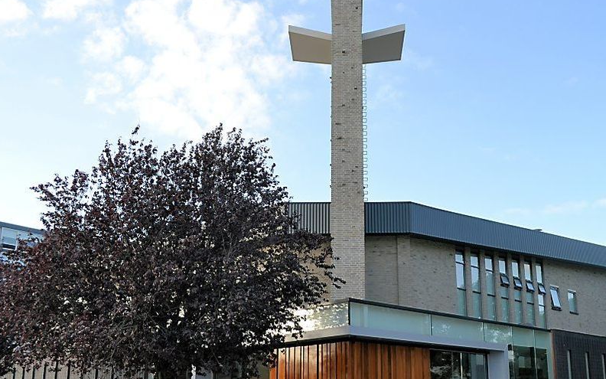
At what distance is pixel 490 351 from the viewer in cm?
2026

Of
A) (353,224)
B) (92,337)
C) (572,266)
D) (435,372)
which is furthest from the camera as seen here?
(572,266)

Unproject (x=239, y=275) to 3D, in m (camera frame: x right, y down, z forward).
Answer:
(-1.38, 1.88, 15.08)

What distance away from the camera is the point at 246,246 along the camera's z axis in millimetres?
15801

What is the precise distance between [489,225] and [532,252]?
2671 millimetres

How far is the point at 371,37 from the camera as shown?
23.9 m

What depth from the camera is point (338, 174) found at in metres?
22.2

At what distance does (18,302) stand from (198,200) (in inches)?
184

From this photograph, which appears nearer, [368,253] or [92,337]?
[92,337]

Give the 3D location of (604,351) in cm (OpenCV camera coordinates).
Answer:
(1113, 598, 2495)

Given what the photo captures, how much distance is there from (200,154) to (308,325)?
4.93m

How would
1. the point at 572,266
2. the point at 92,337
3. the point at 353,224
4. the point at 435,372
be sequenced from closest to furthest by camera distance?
the point at 92,337
the point at 435,372
the point at 353,224
the point at 572,266

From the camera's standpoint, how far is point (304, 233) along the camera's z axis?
16.7 m

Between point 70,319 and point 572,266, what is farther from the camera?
point 572,266

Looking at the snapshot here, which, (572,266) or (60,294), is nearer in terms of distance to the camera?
(60,294)

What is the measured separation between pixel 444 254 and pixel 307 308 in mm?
9384

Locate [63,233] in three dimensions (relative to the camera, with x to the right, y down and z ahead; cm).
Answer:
(-539, 98, 1560)

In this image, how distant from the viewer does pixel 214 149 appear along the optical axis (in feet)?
54.8

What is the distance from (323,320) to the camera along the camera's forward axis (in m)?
16.5

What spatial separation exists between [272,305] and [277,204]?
287 cm

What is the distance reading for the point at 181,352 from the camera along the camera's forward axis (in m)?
14.9

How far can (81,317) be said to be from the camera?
48.4 ft

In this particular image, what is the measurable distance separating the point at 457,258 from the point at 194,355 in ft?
43.0
